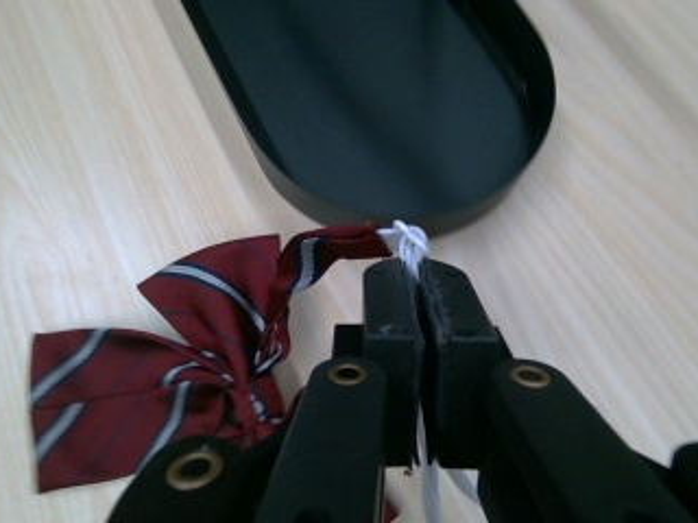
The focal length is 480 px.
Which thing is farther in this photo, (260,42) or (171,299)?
(260,42)

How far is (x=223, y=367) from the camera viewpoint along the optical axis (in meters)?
0.204

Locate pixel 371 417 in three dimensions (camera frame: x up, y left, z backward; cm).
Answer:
(-2.0, -0.3, -6.1)

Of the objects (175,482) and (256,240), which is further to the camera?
(256,240)

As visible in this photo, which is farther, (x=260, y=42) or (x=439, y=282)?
(x=260, y=42)

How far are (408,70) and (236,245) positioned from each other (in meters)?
0.137

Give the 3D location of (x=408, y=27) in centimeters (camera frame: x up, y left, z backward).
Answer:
(13.5, -3.5, -27.2)

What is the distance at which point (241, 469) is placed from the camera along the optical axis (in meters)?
0.056

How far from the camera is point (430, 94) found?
25.7cm

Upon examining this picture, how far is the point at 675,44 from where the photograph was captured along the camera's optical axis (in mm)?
279

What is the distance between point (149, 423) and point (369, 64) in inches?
8.28

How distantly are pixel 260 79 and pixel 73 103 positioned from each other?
98mm

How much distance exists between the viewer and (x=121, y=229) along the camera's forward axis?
0.750 ft

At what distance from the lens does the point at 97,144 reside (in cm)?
24.4

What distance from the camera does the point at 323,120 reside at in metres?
0.250

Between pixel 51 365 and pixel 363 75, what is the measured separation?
0.673 ft

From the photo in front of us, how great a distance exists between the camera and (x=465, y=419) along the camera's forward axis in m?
0.075
